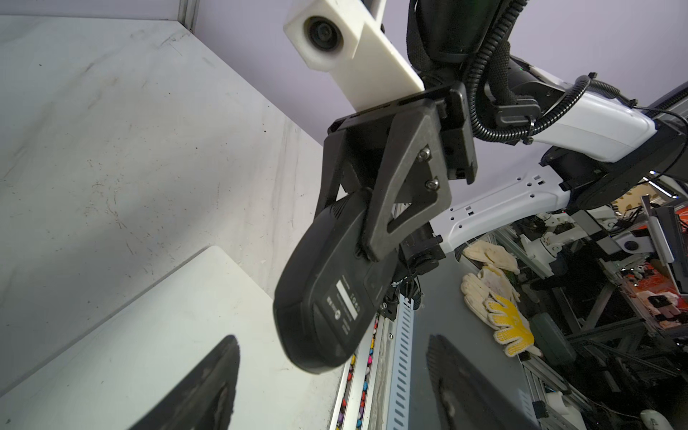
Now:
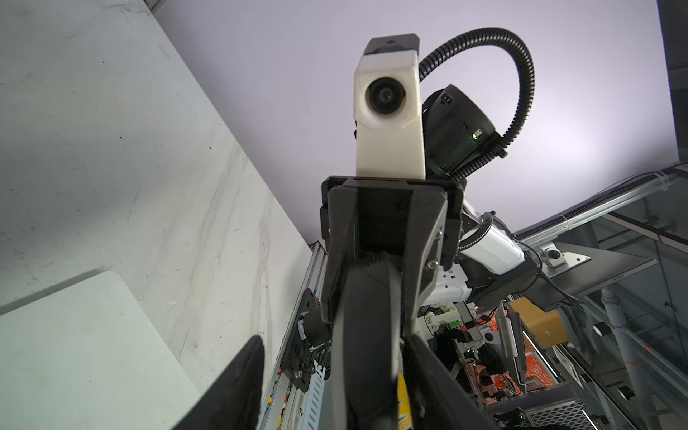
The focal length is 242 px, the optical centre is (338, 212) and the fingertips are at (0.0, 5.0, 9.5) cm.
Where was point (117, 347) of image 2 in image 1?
[231, 295]
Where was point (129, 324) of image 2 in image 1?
[234, 279]
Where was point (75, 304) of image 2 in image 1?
[198, 270]
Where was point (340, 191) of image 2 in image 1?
[332, 137]
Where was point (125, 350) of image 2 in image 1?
[237, 297]
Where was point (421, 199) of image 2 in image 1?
[398, 123]
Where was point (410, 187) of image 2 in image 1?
[394, 110]
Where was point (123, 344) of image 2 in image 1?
[234, 293]
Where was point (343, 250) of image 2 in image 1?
[327, 194]
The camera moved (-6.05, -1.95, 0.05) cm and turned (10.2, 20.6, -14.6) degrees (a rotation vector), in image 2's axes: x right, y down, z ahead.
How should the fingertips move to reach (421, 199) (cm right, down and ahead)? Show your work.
Match in image 1: (398, 123)
Lens distortion: small
Without the rotation = (398, 123) rotated by (-10.2, -20.6, 14.6) degrees = (323, 177)
Parallax in x = 323 − 421 = -98 px
Pixels from centre = 323 − 338 = -15 px
Depth = (focal length × move right − pixels from centre × move ahead) ÷ parallax = (242 × (-6.05) − (-15) × 0.05) ÷ (-98) = (-1464.1 − (-0.75)) ÷ (-98) = -1463.35 ÷ (-98) = 14.9 cm
Right of the camera = (x − centre x) × depth ÷ focal length = (421 − 338) × 14.9 ÷ 242 = 5.1 cm
Down from the camera = (y − centre y) × depth ÷ focal length = (199 − 212) × 14.9 ÷ 242 = -0.8 cm
From the fingertips = (right, down, depth) − fingertips = (5.1, -0.8, 14.9) − (0.0, 5.0, 9.5) = (5.1, -5.8, 5.4) cm
Is that point where the fingertips would close? no
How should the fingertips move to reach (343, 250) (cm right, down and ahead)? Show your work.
Match in image 1: (327, 194)
Lens distortion: small
Without the rotation = (327, 194) rotated by (-10.2, -20.6, 14.6) degrees = (235, 223)
Parallax in x = 235 − 343 = -108 px
Pixels from centre = 235 − 338 = -103 px
Depth = (focal length × move right − pixels from centre × move ahead) ÷ parallax = (242 × (-6.05) − (-103) × 0.05) ÷ (-108) = (-1464.1 − (-5.15)) ÷ (-108) = -1458.95 ÷ (-108) = 13.5 cm
Right of the camera = (x − centre x) × depth ÷ focal length = (343 − 338) × 13.5 ÷ 242 = 0.3 cm
Down from the camera = (y − centre y) × depth ÷ focal length = (250 − 212) × 13.5 ÷ 242 = 2.1 cm
From the fingertips = (right, down, depth) − fingertips = (0.3, 2.1, 13.5) − (0.0, 5.0, 9.5) = (0.3, -2.9, 4.0) cm
Is that point where the fingertips would close? no
